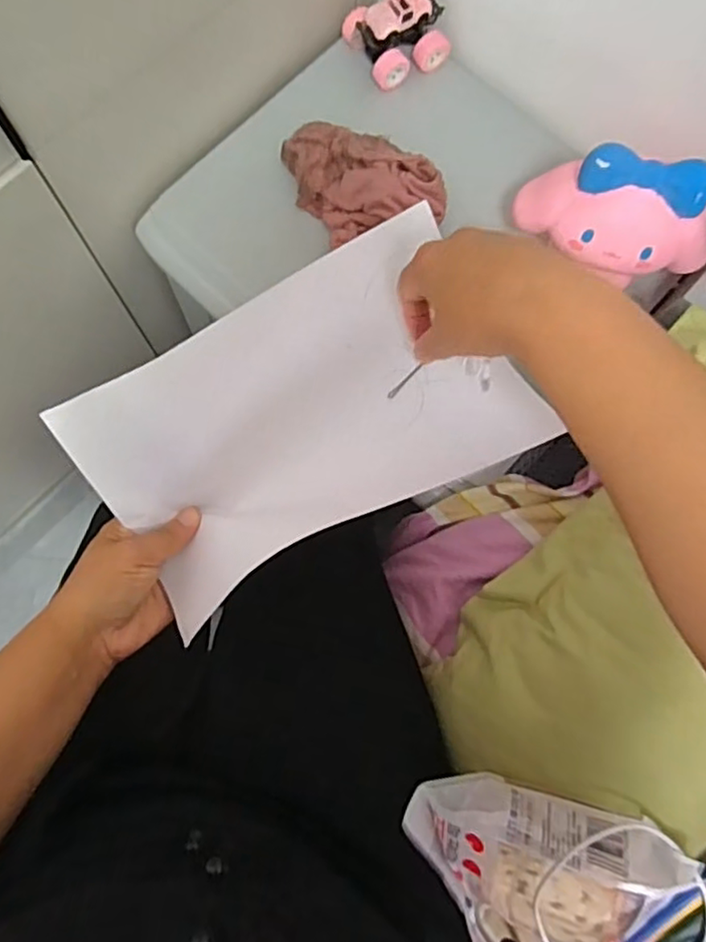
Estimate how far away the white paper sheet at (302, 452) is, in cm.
43.5
